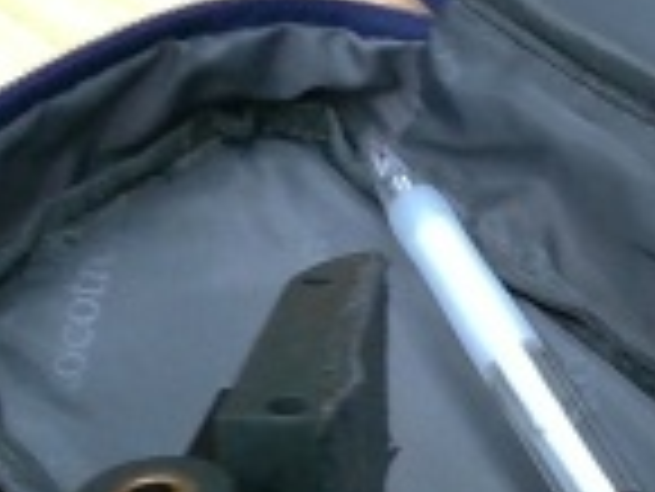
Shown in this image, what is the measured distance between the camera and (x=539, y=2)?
0.176 metres

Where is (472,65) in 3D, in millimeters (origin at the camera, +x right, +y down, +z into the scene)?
(28, -34, 186)

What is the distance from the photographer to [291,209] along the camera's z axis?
7.86 inches

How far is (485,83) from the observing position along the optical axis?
7.24 inches

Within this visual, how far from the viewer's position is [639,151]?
0.164 m

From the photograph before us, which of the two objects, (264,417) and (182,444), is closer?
(264,417)

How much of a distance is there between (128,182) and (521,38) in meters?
0.083

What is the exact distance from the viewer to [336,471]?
7.5 cm

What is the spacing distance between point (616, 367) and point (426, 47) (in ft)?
0.239

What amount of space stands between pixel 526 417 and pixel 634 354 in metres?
0.024

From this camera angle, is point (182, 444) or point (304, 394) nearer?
point (304, 394)

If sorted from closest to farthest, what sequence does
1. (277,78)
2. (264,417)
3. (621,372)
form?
(264,417)
(621,372)
(277,78)

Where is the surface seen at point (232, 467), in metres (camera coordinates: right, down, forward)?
(-0.007, 0.017, 0.075)

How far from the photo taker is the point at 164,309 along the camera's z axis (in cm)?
18.8

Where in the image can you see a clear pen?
(494, 327)

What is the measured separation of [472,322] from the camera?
0.549ft

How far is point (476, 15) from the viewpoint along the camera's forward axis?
0.187m

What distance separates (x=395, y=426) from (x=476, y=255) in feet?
0.116
